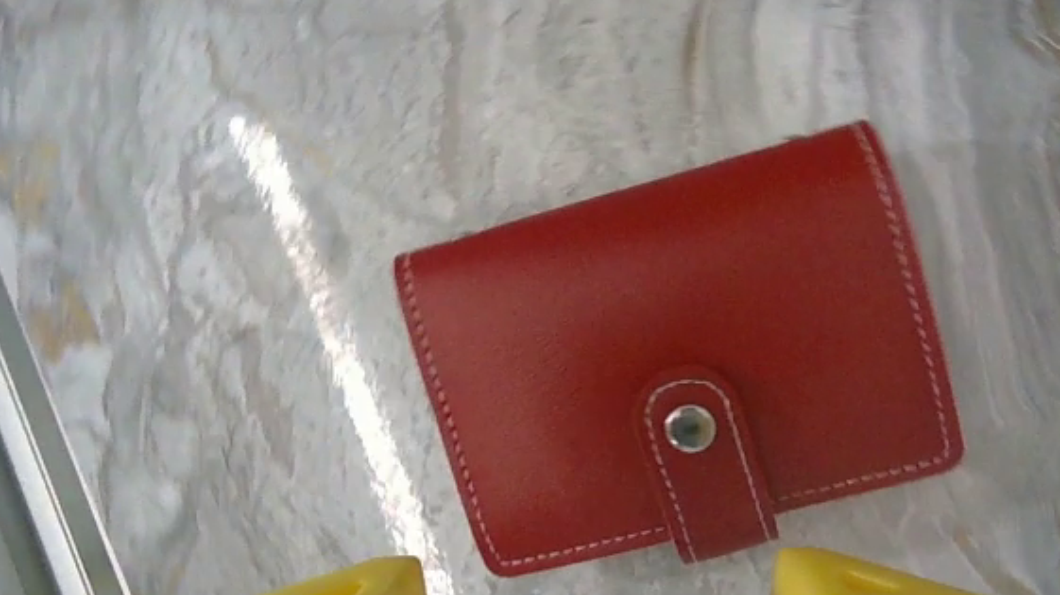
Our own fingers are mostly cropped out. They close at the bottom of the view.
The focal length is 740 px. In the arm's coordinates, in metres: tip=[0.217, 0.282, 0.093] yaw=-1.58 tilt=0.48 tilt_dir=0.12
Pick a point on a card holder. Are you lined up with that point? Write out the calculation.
Card holder: pixel (675, 348)
Spot straight below the gripper: (618, 485)
Offset right in the image ≈ 0.013 m
Offset up in the image ≈ 0.029 m
Image right, in the arm's axes = (cos(yaw), sin(yaw)) = (cos(-1.58), sin(-1.58)) = (-0.009, -1.000)
Image up, in the arm's axes = (-sin(yaw), cos(yaw)) = (1.000, -0.009)
Move = offset right × image right + offset up × image up = 0.013 × (-0.009, -1.000) + 0.029 × (1.000, -0.009) = (0.029, -0.013) m
Goal = tip + move = (0.217, 0.282) + (0.029, -0.013) = (0.246, 0.269) m
Distance to move = √(0.029² + (-0.013)²) = 0.032 m
Lined up (within 0.02 m)? 0.032 ≥ 0.02, so no
